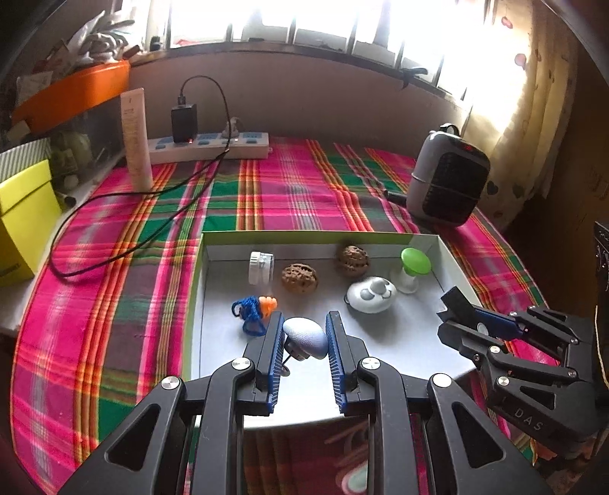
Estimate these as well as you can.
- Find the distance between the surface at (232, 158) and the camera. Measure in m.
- 0.350 m
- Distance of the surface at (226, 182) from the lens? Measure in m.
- 0.298 m
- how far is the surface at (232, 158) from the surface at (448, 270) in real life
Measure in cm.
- 35.1 cm
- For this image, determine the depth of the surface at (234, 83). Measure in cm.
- 38.0 cm
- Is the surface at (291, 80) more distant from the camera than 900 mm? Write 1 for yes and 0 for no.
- 0
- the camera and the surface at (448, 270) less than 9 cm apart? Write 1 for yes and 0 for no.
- 0
